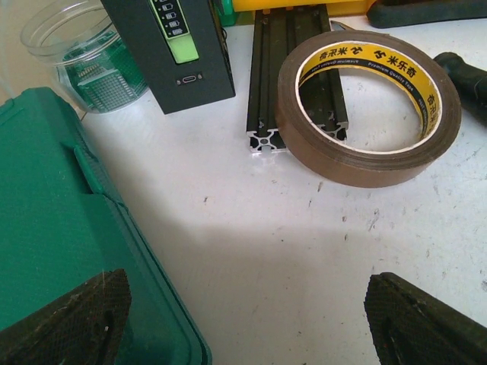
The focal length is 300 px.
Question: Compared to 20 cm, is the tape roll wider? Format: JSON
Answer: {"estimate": false}

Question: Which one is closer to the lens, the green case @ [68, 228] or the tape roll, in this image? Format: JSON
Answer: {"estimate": "green case"}

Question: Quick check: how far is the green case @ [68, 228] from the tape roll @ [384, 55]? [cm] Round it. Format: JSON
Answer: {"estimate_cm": 19}

